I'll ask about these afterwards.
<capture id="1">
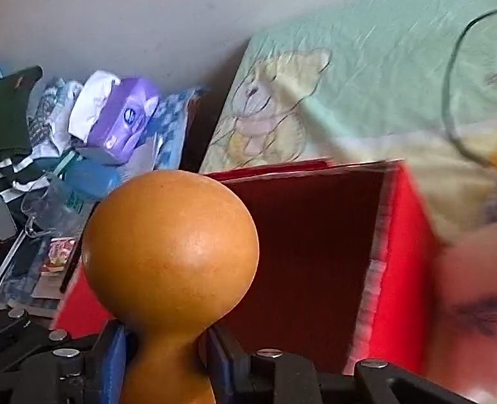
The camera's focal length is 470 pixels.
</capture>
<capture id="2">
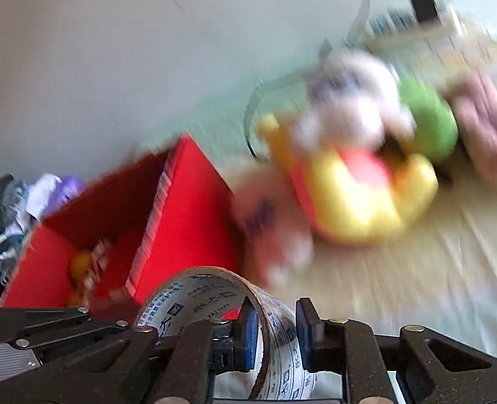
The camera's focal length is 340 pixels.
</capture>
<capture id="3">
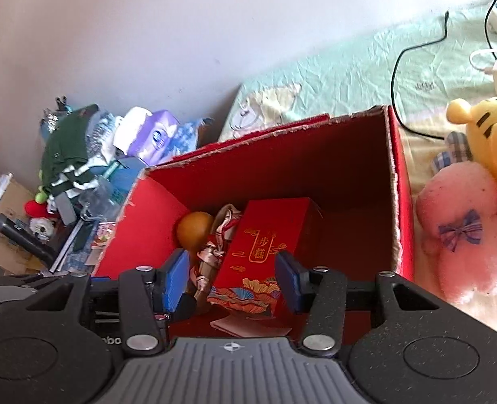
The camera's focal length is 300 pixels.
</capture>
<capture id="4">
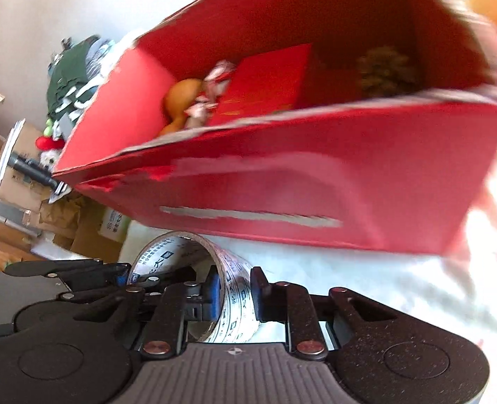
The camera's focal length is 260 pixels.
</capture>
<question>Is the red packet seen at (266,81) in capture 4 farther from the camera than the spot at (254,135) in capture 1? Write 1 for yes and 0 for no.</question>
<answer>0</answer>
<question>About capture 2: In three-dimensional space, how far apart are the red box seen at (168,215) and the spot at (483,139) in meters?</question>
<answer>0.270 meters</answer>
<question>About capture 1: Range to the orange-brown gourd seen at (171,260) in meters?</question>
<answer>0.104 meters</answer>
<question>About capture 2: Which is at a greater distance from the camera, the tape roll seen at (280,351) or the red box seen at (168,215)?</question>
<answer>the red box</answer>
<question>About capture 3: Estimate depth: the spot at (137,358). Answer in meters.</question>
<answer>0.052 meters</answer>
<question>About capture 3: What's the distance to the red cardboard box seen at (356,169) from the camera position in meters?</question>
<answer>0.268 meters</answer>
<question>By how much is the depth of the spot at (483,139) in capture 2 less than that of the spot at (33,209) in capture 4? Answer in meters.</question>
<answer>0.628 meters</answer>
